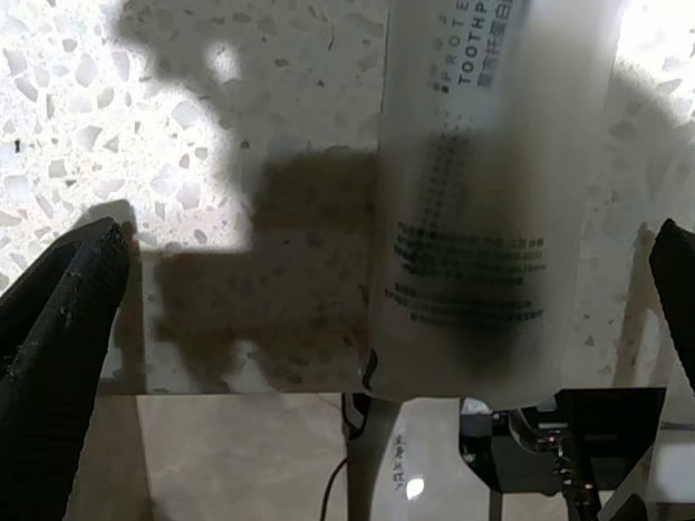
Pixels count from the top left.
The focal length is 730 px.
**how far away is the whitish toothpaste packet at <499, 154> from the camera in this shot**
121 millimeters

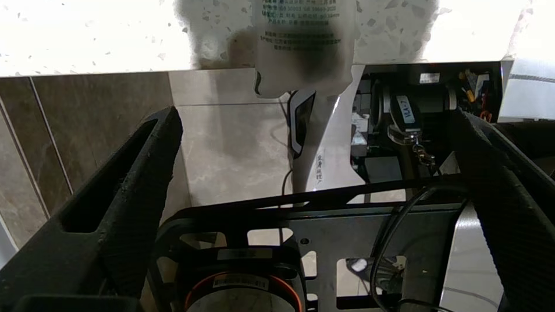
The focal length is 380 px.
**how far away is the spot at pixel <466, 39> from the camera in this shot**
138 millimeters

